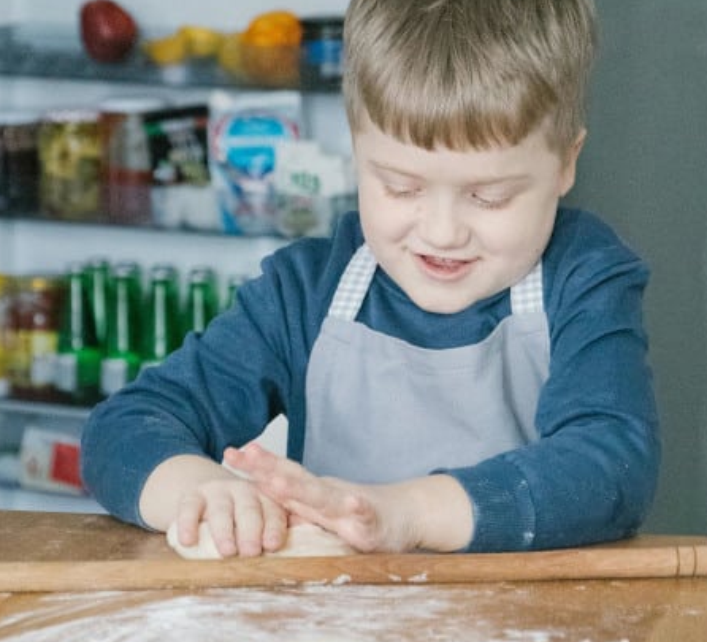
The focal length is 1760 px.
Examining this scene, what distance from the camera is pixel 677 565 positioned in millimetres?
1170

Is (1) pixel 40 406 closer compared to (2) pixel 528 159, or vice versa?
(2) pixel 528 159

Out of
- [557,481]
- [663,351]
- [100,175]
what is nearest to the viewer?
[557,481]

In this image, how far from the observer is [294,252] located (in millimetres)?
1541

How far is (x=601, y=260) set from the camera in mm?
1435

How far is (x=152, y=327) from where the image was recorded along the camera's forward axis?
3.23m

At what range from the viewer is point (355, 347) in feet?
4.88

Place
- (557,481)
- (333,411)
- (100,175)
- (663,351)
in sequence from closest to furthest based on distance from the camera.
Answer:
(557,481) → (333,411) → (663,351) → (100,175)

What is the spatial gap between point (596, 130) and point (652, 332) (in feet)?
1.10

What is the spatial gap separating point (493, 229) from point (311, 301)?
0.24 m

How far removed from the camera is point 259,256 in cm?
329

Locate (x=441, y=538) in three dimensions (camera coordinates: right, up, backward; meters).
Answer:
(0.06, -0.15, -1.21)

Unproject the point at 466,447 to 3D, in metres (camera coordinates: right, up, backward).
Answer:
(0.09, -0.10, -1.44)

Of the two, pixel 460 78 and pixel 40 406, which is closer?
pixel 460 78

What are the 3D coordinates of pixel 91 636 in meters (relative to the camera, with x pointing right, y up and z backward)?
(-0.15, -0.19, -1.04)

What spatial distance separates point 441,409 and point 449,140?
26 centimetres

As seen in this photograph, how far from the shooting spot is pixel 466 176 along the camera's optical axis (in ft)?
4.22

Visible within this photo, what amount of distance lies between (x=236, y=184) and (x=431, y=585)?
2.04 m

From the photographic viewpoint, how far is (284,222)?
120 inches

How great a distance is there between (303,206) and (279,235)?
65mm

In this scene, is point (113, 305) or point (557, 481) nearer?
point (557, 481)

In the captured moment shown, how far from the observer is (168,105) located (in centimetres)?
322

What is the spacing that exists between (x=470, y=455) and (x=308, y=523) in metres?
0.25
